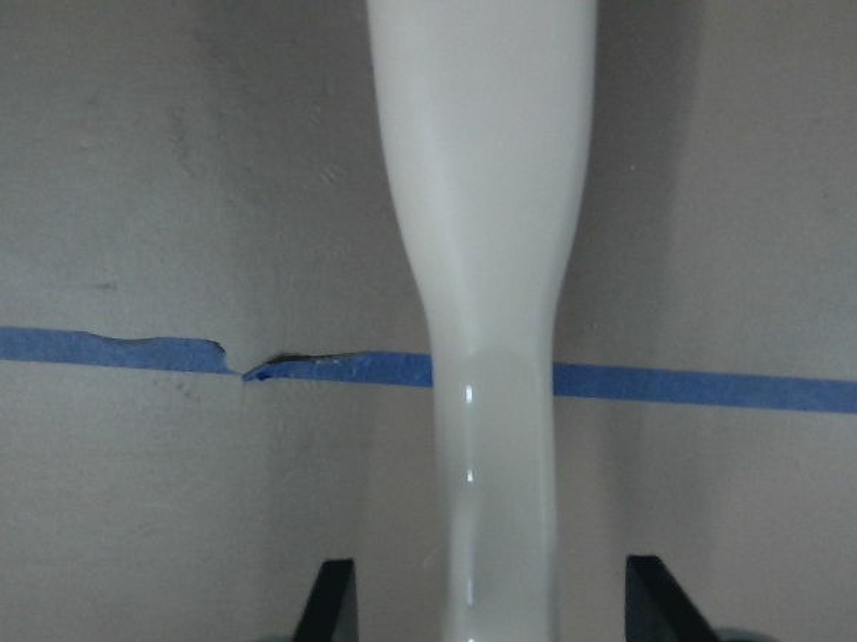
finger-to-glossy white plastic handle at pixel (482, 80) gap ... 4 inches
